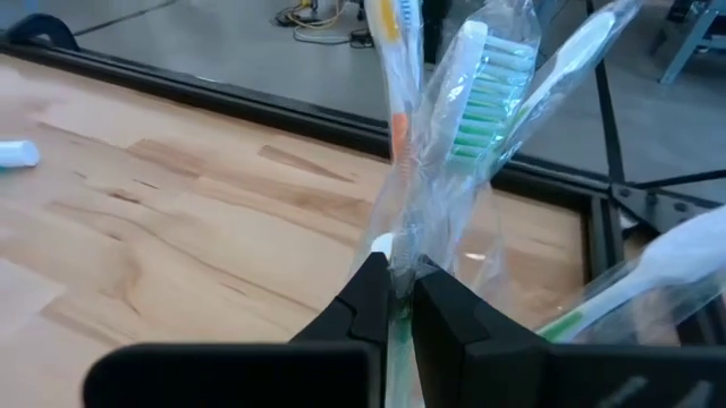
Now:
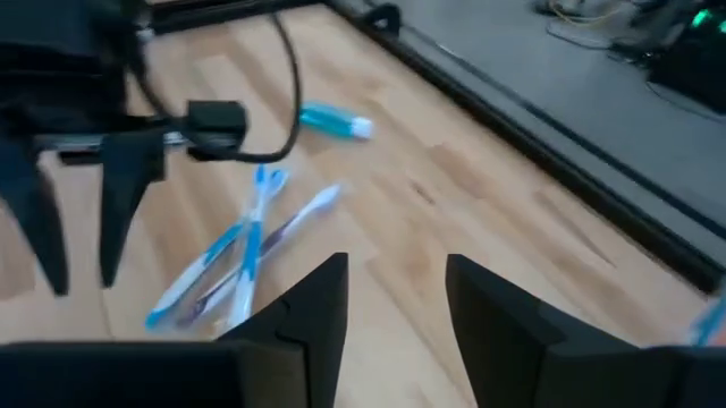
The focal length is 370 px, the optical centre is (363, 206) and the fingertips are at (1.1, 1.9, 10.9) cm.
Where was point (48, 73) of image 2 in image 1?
out of view
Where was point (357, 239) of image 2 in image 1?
[27, 287]
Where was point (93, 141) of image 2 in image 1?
out of view
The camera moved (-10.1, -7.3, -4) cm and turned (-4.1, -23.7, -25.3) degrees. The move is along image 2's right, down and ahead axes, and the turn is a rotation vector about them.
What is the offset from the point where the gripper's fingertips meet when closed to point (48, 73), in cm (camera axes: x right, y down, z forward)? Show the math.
In image 1: out of view, so can't triangulate
Estimated depth: about 17.9 cm
Right of the camera: about -15.4 cm
Down from the camera: about -6.5 cm
Offset = (right, down, depth) - fingertips = (-15.4, -6.5, 17.9) - (1.1, 1.9, 10.9) = (-16.5, -8.4, 7.0) cm
Is that point where the fingertips would close? no
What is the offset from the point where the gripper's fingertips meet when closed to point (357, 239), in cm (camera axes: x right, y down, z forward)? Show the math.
In image 1: (27, 287)
Lens distortion: small
Corrected for the turn = (27, 287) rotated by (4.1, 23.7, 25.3) degrees = (239, 157)
Shift in x = 239 - 357 = -118 px
Pixels from centre = 239 - 363 = -124 px
Depth = (focal length * move right - pixels from centre * move ahead) / shift = (370 * (-10.1) - (-124) * (-4)) / (-118) = (-3737 - 496) / (-118) = -4233 / (-118) = 35.9 cm
Right of the camera = (x - centre x) * depth / focal length = (357 - 363) * 35.9 / 370 = -0.6 cm
Down from the camera = (y - centre y) * depth / focal length = (239 - 206) * 35.9 / 370 = 3.2 cm
Offset = (right, down, depth) - fingertips = (-0.6, 3.2, 35.9) - (1.1, 1.9, 10.9) = (-1.7, 1.3, 25.0) cm
Is that point where the fingertips would close? no
